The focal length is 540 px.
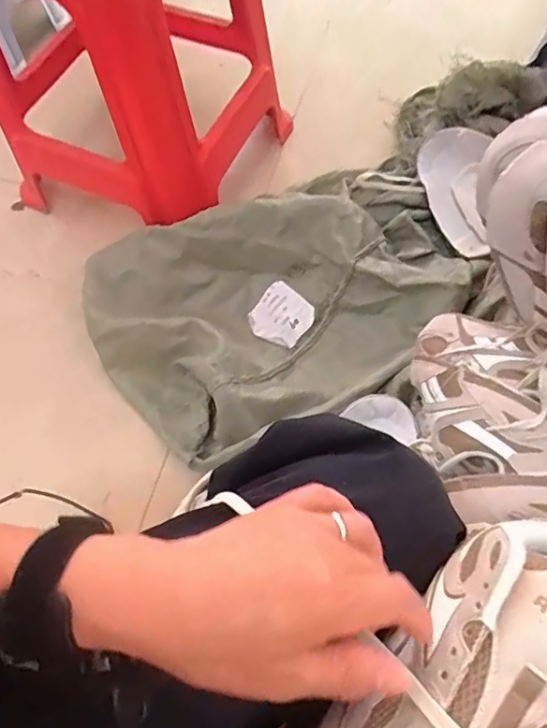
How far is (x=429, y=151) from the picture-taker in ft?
2.874

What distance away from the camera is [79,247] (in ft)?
3.404

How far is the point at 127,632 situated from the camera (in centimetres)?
22.3

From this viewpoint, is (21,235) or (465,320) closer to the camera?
(465,320)

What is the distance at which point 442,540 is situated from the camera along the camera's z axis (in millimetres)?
323

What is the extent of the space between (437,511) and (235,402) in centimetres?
42.9

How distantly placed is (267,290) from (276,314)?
1.80 inches

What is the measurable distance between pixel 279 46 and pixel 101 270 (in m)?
0.613

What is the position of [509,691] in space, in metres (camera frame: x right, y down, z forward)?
(0.112, 0.155, 0.255)

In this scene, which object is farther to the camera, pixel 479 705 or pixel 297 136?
pixel 297 136

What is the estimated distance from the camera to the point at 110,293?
0.834 m

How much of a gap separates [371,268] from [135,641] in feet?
2.149

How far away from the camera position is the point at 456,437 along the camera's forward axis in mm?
494

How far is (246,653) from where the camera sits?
22.2 centimetres

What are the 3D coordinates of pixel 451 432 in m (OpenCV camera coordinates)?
(0.166, 0.064, 0.499)

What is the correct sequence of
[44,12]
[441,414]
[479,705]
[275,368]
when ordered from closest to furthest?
[479,705]
[441,414]
[275,368]
[44,12]

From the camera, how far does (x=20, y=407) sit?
2.804 ft

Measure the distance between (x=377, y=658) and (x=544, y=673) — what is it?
0.085m

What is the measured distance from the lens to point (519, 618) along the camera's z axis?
266mm

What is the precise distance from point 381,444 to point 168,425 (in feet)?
1.648

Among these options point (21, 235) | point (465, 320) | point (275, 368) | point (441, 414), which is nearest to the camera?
point (441, 414)

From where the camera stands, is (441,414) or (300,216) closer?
(441,414)

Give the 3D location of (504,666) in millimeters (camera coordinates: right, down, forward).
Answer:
(111, 146, 259)
